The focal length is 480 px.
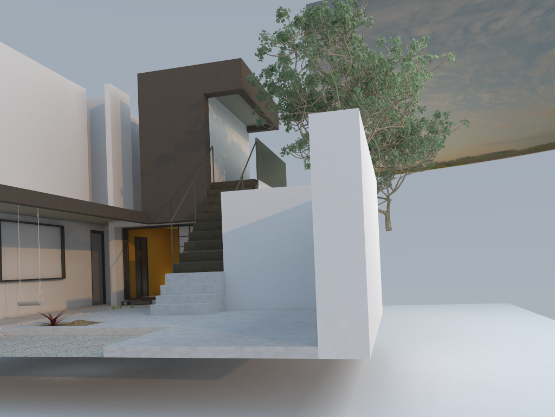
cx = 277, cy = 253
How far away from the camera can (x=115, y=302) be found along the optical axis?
12.4m

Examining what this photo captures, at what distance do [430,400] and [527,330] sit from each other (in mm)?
5797

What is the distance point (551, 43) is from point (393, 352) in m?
16.1

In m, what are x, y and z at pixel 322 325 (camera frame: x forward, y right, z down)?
(4.57, 0.43, 0.68)

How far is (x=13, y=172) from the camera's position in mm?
10263

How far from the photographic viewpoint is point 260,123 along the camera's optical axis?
38.8ft

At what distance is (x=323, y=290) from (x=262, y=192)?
4653mm

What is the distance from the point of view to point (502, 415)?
468 centimetres

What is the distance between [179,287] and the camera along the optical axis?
891 cm

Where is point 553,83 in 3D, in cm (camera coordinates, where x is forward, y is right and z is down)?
(1793, 1035, -636)

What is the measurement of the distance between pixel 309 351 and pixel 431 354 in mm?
3998

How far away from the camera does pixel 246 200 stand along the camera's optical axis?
900 cm

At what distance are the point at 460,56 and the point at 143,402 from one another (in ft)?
65.8

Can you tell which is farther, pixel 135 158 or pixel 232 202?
pixel 135 158

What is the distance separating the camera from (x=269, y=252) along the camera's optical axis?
8.87 meters

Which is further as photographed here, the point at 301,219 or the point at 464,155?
the point at 464,155

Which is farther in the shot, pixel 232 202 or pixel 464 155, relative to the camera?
pixel 464 155

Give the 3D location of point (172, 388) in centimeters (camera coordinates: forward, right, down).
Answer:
(626, -138, 176)

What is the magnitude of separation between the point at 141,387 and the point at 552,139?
17.9m

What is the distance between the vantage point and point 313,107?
11.0m

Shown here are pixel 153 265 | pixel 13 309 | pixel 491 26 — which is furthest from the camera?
pixel 491 26

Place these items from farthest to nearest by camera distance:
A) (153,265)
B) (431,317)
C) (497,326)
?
(153,265) → (431,317) → (497,326)

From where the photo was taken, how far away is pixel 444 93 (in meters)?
20.6
